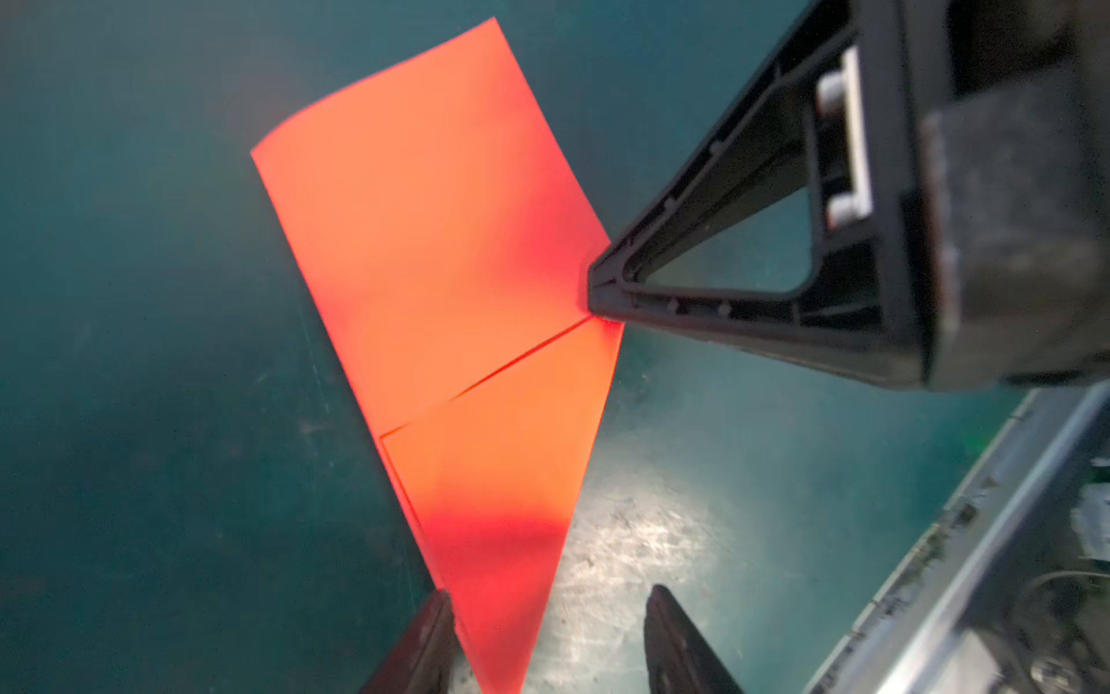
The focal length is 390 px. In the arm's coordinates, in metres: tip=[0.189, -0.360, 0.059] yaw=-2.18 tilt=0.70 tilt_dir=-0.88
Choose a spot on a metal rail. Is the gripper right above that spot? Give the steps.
Metal rail: pixel (961, 510)
Spot straight below the gripper: (517, 535)
Gap right in the picture ≈ 0.210 m
Gap up in the picture ≈ 0.000 m
Picture right, in the arm's axes = (cos(yaw), sin(yaw)) = (cos(-2.18), sin(-2.18)) = (-0.572, -0.820)
Picture up, in the arm's axes = (-sin(yaw), cos(yaw)) = (0.820, -0.572)
Move = gap right × picture right + gap up × picture up = 0.210 × (-0.572, -0.820) + 0.000 × (0.820, -0.572) = (-0.120, -0.172) m
Goal = tip + move = (0.189, -0.360) + (-0.120, -0.172) = (0.069, -0.532) m
Distance to move = √((-0.120)² + (-0.172)²) = 0.210 m
Lined up (within 0.02 m)? 0.210 ≥ 0.02, so no
